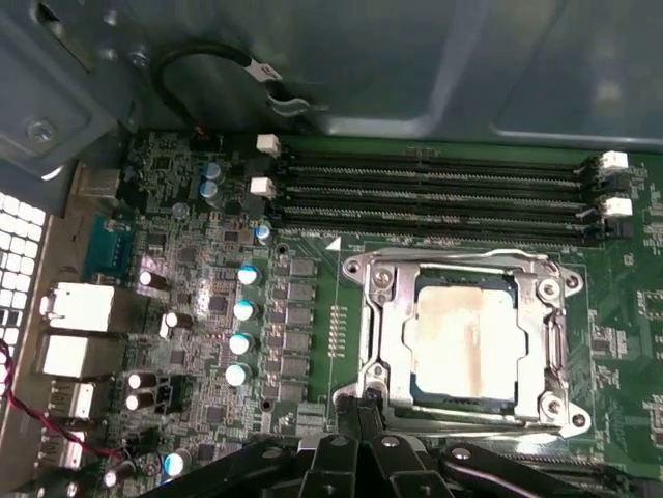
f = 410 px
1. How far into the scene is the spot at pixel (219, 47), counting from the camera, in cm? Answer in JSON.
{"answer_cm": 14.4}
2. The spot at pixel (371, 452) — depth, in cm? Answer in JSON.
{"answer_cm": 10.6}
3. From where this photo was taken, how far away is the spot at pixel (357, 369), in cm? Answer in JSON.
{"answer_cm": 17.2}
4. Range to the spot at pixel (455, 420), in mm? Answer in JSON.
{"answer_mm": 165}
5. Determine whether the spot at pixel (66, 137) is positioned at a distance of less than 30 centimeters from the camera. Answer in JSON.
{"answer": true}
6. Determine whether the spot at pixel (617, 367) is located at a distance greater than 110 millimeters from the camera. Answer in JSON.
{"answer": true}
